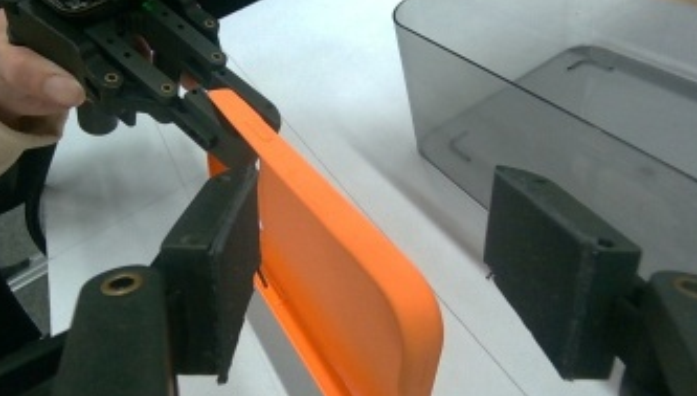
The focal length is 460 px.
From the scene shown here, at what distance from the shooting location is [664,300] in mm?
63

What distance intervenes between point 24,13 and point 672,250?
262mm

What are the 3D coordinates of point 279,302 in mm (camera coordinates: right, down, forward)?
(-31, 47, 206)

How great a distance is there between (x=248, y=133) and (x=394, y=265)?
83 mm

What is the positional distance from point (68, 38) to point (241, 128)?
0.085 meters

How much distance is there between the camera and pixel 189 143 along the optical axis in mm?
370

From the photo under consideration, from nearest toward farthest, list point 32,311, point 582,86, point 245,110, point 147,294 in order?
point 147,294 → point 245,110 → point 582,86 → point 32,311

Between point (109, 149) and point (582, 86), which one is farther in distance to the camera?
point (109, 149)

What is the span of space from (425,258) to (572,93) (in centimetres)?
16.1

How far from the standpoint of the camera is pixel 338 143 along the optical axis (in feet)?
1.088

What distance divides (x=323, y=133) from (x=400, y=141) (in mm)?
61

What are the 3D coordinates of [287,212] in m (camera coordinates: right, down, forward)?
(-0.021, 0.005, 0.154)

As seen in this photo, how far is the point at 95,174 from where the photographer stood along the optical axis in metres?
0.369

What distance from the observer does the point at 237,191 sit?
0.086 meters

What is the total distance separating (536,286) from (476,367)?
0.142 metres

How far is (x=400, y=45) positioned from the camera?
0.783 feet

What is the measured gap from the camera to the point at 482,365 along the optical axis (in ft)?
0.690

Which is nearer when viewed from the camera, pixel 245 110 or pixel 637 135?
pixel 245 110

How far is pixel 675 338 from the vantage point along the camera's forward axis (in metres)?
0.058

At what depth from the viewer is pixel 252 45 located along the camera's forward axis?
0.458 m

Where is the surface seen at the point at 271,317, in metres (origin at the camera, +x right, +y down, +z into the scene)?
(-0.042, 0.064, 0.248)

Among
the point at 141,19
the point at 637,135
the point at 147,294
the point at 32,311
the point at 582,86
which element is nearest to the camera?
the point at 147,294

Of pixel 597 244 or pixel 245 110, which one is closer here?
pixel 597 244
